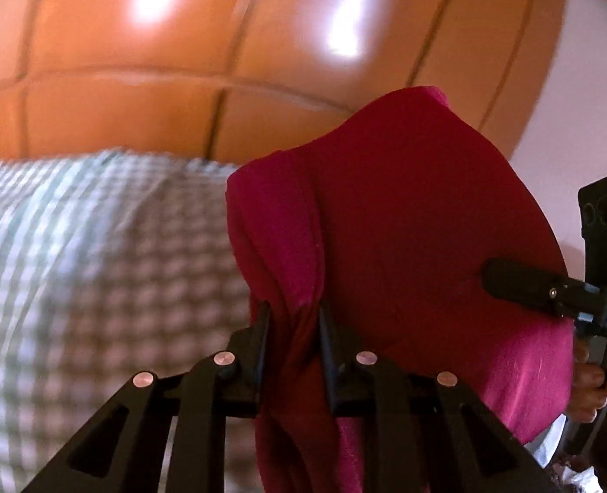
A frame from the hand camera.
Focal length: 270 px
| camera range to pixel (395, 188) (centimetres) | 13 |
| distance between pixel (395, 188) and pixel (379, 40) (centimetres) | 49 |
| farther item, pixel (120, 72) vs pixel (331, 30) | pixel (331, 30) |
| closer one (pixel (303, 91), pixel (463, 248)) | pixel (463, 248) |
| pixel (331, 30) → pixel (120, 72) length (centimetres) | 38 |
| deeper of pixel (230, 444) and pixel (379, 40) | pixel (379, 40) |
